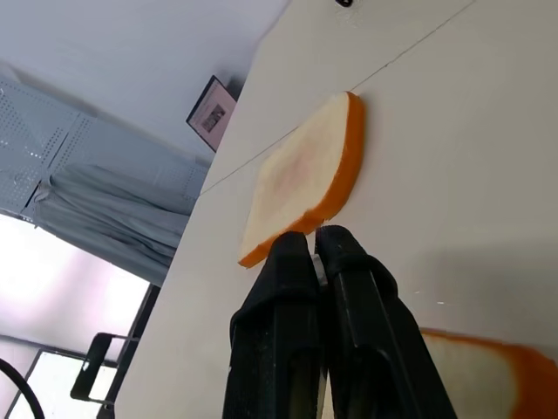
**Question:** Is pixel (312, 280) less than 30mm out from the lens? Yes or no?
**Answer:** No

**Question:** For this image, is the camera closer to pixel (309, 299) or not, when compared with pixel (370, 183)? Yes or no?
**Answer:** Yes

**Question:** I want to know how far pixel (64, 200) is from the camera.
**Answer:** 1152mm

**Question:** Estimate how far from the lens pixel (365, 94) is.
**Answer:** 252mm

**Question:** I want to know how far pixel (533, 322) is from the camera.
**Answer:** 94mm

